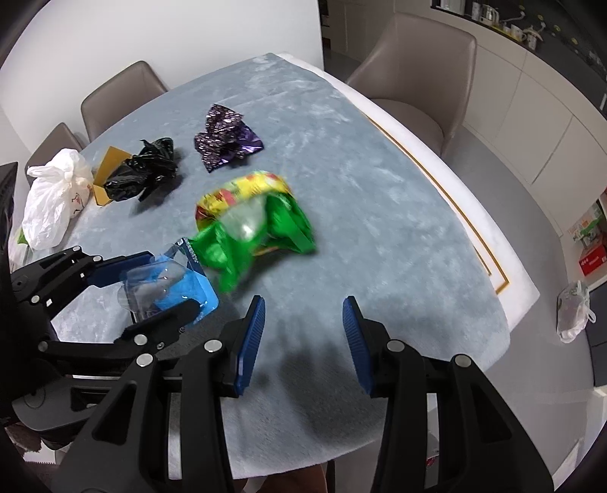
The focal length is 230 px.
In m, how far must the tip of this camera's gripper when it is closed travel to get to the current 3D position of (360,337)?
0.048

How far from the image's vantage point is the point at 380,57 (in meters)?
0.696

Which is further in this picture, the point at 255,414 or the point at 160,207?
the point at 160,207

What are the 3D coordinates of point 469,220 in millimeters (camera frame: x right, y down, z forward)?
(179, -25, 203)

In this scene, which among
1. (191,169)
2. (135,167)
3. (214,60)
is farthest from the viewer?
(214,60)

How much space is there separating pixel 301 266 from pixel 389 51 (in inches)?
39.37

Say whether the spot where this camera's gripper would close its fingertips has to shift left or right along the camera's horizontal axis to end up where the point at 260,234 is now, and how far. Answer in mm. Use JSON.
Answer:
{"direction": "left", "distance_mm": 29}

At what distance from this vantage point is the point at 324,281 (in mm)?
180

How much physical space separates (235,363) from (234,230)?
97 millimetres

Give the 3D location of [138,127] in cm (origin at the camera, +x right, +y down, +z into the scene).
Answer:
(-37.5, -26.7, 38.8)

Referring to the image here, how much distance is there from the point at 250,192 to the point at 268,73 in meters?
0.417

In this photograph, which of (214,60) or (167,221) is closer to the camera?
(167,221)

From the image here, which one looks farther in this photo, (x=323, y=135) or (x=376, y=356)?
(x=323, y=135)

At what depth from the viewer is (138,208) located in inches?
9.91

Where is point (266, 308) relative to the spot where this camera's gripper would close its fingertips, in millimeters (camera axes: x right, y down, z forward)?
(-28, 13, 46)

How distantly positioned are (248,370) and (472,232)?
0.774ft

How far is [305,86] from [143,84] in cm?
88.7

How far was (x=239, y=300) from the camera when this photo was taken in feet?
0.591

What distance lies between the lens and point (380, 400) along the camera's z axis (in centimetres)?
13.2

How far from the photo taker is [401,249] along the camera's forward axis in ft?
0.607

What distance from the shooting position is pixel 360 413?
12.9cm

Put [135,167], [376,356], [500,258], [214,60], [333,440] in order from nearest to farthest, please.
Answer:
[376,356] < [333,440] < [500,258] < [135,167] < [214,60]

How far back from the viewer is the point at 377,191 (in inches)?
8.50

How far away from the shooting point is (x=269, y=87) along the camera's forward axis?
36.1cm

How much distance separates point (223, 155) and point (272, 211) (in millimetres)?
140

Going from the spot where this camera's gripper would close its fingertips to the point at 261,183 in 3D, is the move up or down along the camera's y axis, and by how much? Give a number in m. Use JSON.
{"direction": "up", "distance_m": 0.078}

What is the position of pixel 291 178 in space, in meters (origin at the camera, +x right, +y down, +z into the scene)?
(-0.011, -0.068, 0.237)
